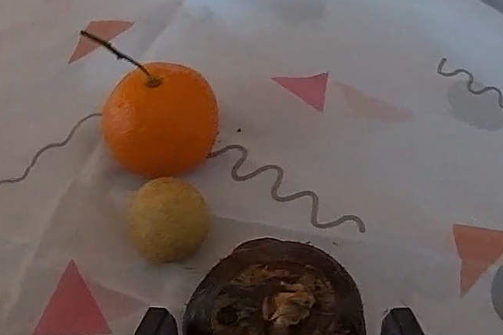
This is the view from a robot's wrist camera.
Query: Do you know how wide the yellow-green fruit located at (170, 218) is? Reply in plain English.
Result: Edge to edge, the yellow-green fruit located at (170, 218) spans 25 millimeters.
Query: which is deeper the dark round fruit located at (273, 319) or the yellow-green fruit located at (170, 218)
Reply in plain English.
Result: When the dark round fruit located at (273, 319) and the yellow-green fruit located at (170, 218) are compared by camera distance, the farther is the yellow-green fruit.
